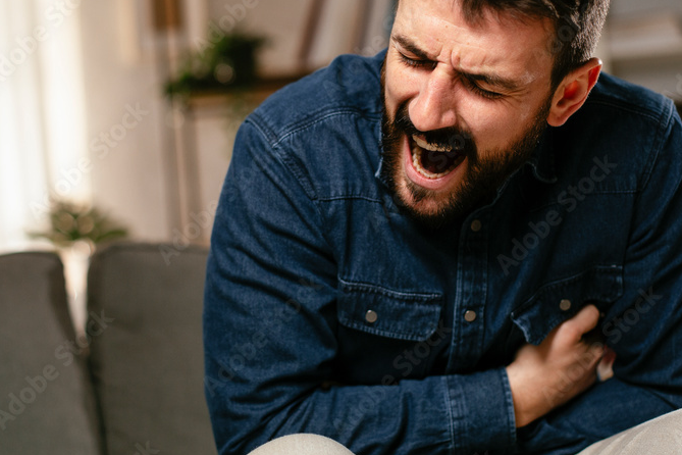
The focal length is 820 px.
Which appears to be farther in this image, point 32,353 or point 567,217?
point 32,353

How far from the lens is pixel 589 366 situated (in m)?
1.08

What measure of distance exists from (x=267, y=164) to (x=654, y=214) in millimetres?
495

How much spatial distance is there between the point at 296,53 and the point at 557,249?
2270 mm

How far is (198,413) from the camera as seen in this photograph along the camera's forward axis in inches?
57.2

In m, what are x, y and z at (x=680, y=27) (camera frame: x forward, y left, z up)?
(2.77, -1.13, 0.67)

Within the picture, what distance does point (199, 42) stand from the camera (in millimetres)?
3207

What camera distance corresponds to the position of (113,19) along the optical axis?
3.30 metres

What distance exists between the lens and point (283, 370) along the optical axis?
96 cm

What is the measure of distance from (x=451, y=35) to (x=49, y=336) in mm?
913

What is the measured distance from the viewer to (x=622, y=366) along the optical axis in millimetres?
1089

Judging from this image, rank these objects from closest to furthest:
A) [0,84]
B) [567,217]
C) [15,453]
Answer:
[567,217] → [15,453] → [0,84]

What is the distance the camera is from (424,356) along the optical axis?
3.54 feet

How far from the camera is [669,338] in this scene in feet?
3.45

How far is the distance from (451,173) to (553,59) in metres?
0.17

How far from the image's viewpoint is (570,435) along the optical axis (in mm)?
1055

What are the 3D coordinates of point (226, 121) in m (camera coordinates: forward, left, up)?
(3.21, 0.45, 0.42)

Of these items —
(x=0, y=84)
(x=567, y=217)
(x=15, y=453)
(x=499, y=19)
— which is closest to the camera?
(x=499, y=19)

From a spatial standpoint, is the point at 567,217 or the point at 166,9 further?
the point at 166,9

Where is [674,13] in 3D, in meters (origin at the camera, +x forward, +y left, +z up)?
(2.78, -1.12, 0.72)

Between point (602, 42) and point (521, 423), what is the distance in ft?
6.63

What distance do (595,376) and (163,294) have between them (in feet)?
2.53

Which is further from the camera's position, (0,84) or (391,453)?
(0,84)
